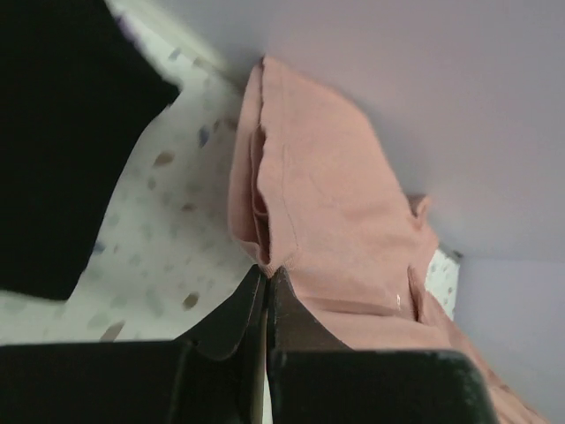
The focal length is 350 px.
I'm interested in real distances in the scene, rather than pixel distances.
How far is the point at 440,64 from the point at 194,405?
366 mm

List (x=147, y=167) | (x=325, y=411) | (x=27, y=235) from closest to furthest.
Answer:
(x=325, y=411)
(x=27, y=235)
(x=147, y=167)

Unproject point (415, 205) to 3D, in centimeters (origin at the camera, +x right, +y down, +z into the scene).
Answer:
(22.3, -1.7, 60.1)

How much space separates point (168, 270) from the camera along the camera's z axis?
337 millimetres

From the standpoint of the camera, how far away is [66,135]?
0.824ft

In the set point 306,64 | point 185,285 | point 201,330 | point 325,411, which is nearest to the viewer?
point 325,411

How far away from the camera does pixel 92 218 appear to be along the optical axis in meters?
0.269

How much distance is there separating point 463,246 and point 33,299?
0.873 m

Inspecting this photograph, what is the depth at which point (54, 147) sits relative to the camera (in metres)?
0.246

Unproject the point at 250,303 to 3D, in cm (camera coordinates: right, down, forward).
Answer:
(-1.1, 2.5, 9.8)

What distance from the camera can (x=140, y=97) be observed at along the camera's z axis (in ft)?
0.939

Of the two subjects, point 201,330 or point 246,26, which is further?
point 246,26

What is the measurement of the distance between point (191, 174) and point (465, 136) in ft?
1.090

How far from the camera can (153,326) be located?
1.064 ft

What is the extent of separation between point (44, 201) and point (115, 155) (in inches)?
2.51

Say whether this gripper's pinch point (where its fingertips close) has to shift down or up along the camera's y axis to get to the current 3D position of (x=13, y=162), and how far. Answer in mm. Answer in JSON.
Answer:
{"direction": "up", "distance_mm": 59}

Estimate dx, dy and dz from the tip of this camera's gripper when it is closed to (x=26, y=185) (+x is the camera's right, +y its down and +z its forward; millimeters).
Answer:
(-172, -44, 86)

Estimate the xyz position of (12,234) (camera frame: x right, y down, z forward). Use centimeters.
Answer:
(-18.4, 1.3, 22.8)

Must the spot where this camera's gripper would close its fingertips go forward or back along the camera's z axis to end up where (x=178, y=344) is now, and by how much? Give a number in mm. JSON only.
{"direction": "back", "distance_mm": 113}

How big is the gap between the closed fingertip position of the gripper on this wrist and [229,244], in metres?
0.249

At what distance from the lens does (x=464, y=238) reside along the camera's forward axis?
2.624 ft

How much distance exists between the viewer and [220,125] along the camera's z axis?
0.383 meters

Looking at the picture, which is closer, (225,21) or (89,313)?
(89,313)

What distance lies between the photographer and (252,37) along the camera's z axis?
35.5cm

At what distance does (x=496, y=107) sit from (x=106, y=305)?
0.429 metres

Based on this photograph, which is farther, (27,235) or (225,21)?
(225,21)

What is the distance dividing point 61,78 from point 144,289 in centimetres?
18.6
